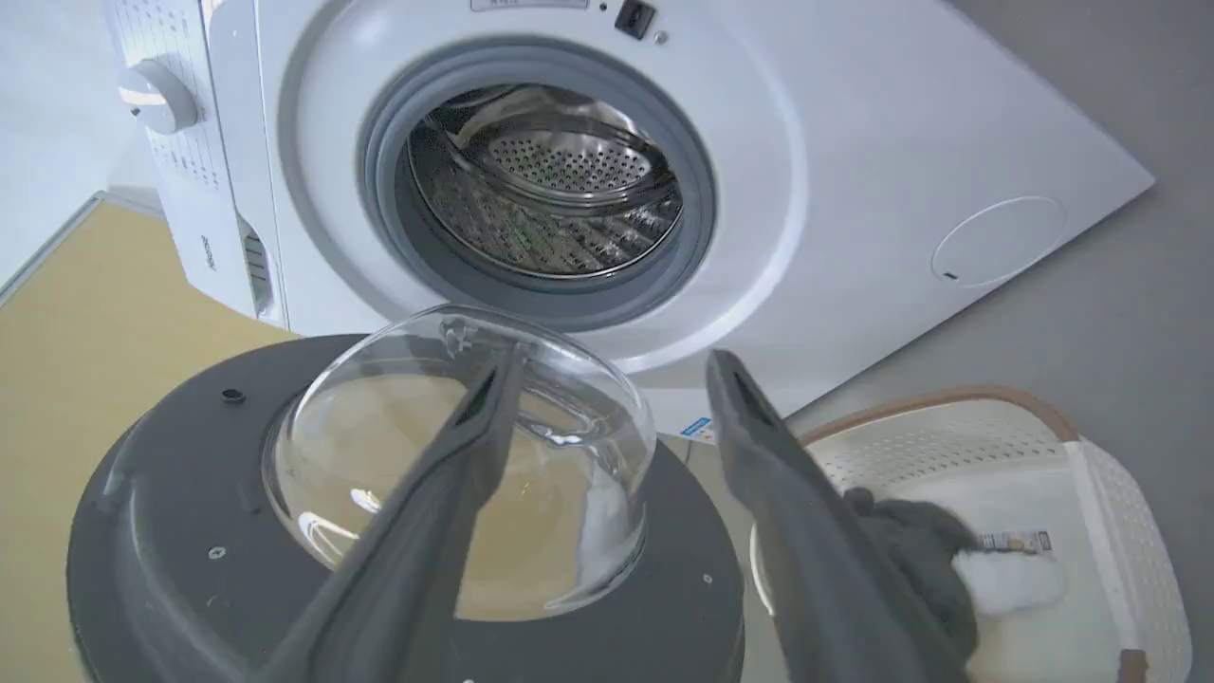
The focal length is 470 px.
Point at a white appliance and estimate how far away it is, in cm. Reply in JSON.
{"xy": [689, 176], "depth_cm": 41.1}
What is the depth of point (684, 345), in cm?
58.9
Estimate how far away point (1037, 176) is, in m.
0.382
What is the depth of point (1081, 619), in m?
0.348
